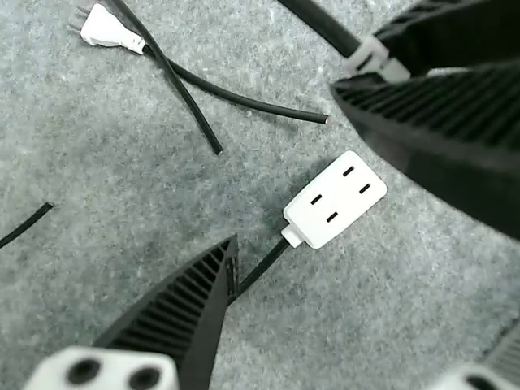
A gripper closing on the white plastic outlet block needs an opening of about 2.8 cm.
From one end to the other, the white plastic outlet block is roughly 5.5 cm.
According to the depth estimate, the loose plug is 22.6 cm from the camera.
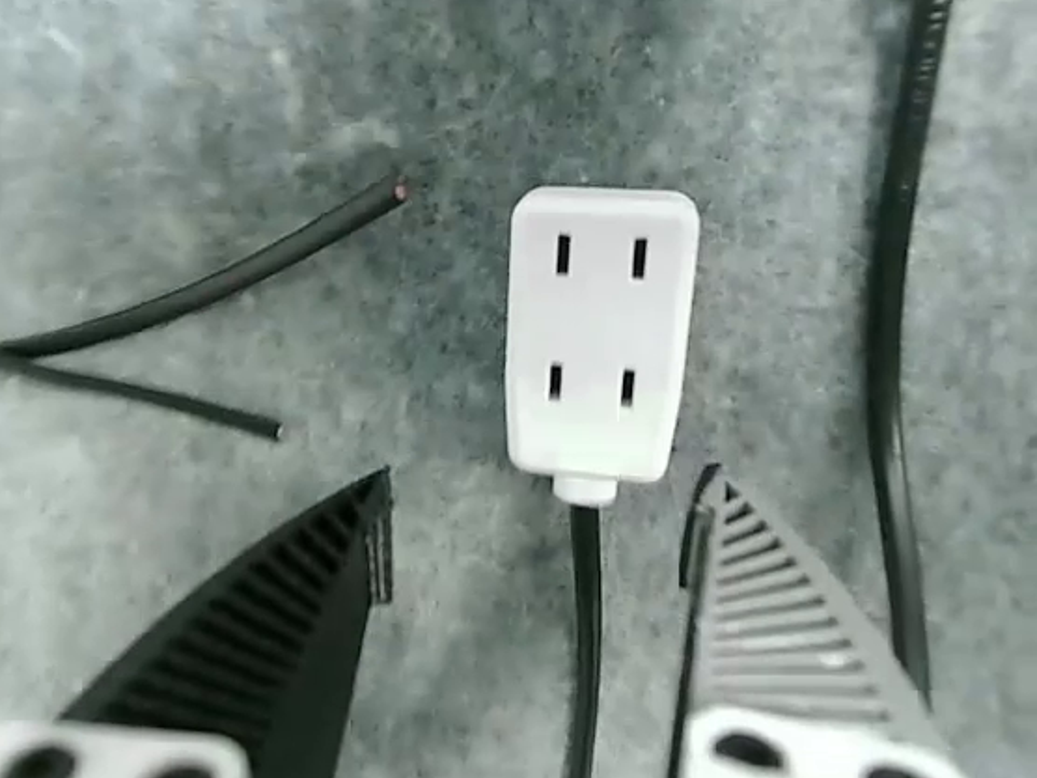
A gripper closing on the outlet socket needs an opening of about 3.0 cm.
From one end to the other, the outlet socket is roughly 4.8 cm.
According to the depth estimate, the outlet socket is 13.8 cm from the camera.
